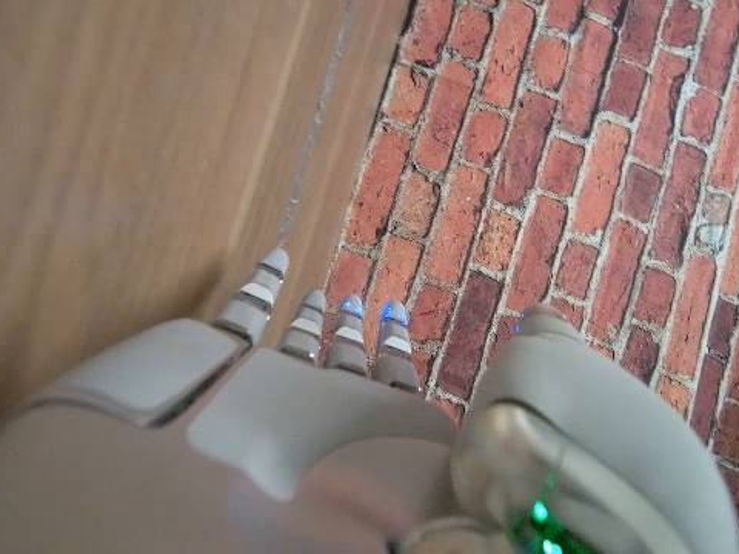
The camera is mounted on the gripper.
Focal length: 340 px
* **the spot at [661, 117] distance from lens:** 55.7 cm
* **range the spot at [139, 222] to the spot at [661, 117]:** 74.6 cm
* **Euclidean the spot at [505, 231]–the spot at [26, 42]:** 54.5 cm
* **3D distance between the spot at [8, 119] and the spot at [356, 266]:** 46.1 cm
* **extra camera distance the spot at [411, 190] compared to the spot at [139, 222]:** 42.0 cm
* **the spot at [8, 119] or the spot at [505, 231] nearer camera:** the spot at [8, 119]
